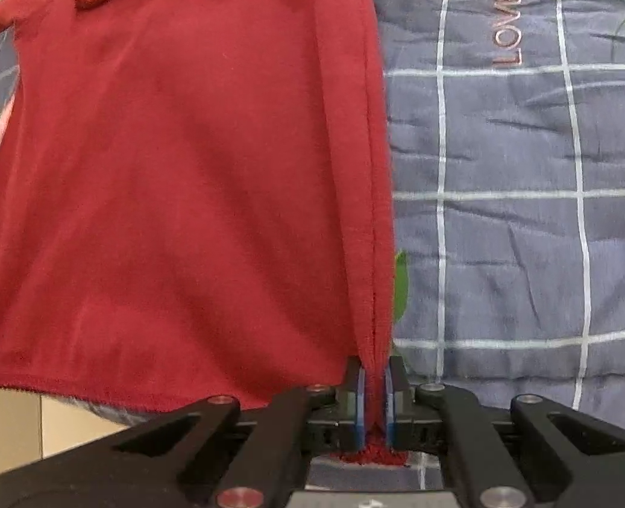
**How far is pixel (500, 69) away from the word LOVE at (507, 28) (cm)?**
Approximately 2.9cm.

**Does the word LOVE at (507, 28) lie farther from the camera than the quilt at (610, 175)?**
Yes.

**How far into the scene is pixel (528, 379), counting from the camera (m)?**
Approximately 0.179m.

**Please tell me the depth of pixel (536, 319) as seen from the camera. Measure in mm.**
Approximately 181mm.

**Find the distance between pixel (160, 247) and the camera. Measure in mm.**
Approximately 229mm.

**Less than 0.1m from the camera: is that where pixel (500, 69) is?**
No.

